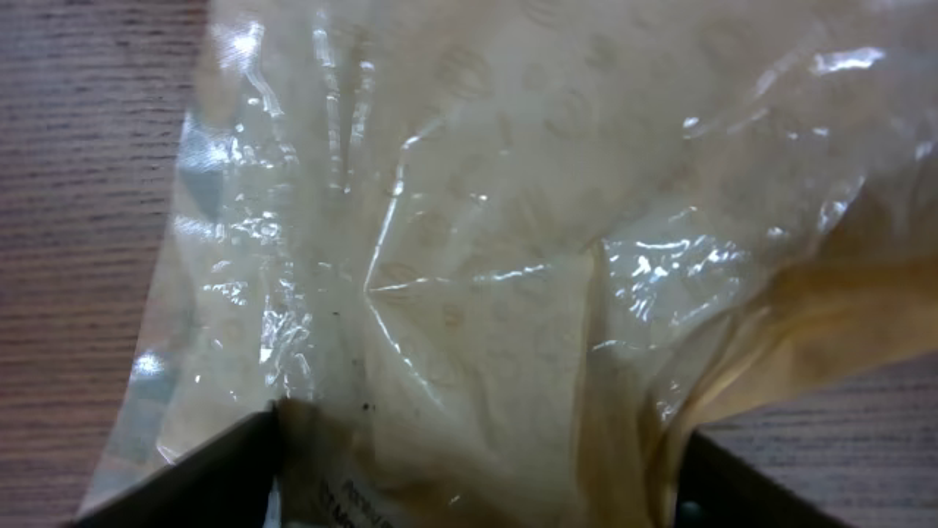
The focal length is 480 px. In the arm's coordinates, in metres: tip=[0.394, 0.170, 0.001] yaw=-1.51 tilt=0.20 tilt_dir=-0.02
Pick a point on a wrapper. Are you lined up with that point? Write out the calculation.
Wrapper: pixel (551, 232)
Going straight down, the gripper lands at: (463, 427)
Offset right in the picture ≈ 0.017 m
Offset up in the picture ≈ 0.040 m
Picture right, in the arm's axes = (cos(yaw), sin(yaw)) = (cos(-1.51), sin(-1.51)) = (0.061, -0.998)
Picture up, in the arm's axes = (-sin(yaw), cos(yaw)) = (0.998, 0.061)
Move = offset right × picture right + offset up × picture up = 0.017 × (0.061, -0.998) + 0.040 × (0.998, 0.061) = (0.041, -0.015) m
New position = tip + move = (0.394, 0.170) + (0.041, -0.015) = (0.435, 0.155) m
Length of the move = √(0.041² + (-0.015)²) = 0.044 m
Lined up (within 0.02 m)? 0.044 ≥ 0.02, so no
